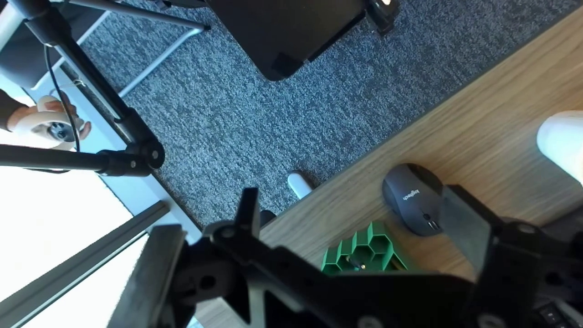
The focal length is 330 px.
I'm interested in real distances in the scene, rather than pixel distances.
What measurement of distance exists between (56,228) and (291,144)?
2.694ft

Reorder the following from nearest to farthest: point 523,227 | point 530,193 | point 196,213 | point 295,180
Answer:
point 523,227
point 530,193
point 295,180
point 196,213

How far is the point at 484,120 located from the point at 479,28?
0.763 metres

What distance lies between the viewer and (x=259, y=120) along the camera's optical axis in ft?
4.013

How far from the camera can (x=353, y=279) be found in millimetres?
93

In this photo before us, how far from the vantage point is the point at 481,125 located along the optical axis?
1.311 ft

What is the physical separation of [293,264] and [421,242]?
40.6 centimetres

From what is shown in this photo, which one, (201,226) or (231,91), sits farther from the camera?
(201,226)

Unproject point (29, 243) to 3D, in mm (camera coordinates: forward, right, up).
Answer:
(987, -770, -237)

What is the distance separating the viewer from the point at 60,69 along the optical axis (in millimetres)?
1292

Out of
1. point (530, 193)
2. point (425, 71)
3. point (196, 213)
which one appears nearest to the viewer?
point (530, 193)

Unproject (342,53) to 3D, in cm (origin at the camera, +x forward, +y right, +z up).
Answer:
(110.7, 17.3, 36.4)

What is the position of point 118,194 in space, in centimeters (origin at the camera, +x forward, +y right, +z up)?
(138.1, -71.1, -12.8)

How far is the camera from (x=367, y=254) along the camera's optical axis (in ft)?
1.419

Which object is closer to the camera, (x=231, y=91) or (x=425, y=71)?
(x=425, y=71)

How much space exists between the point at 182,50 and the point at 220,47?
0.151m

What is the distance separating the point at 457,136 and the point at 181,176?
1.130 meters

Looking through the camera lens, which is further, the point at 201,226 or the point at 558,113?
the point at 201,226

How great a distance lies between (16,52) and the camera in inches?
31.23

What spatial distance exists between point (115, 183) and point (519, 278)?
1503 mm

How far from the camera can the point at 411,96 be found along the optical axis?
1.075m

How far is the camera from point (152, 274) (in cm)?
9.3

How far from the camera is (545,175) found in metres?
0.396
